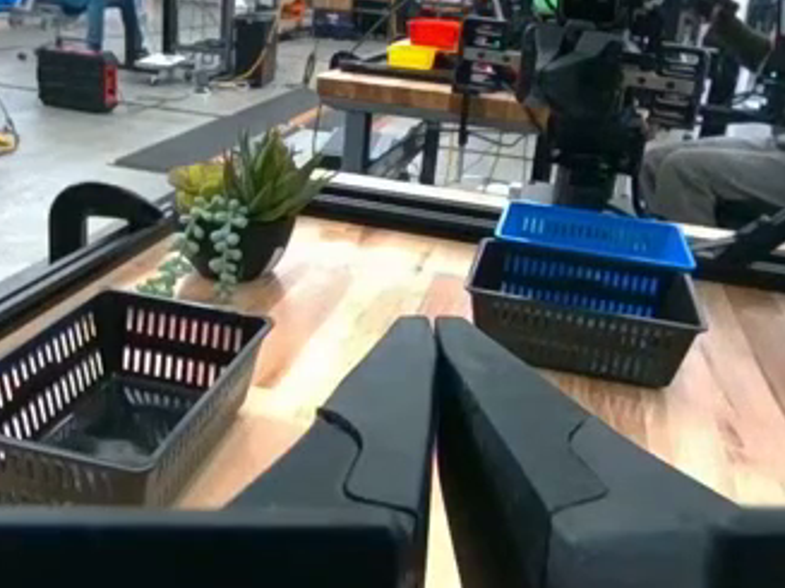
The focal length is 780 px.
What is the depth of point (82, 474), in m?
0.316
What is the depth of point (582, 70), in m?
0.622
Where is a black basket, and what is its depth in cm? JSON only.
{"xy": [589, 313], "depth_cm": 49.2}
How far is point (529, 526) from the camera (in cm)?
6.4
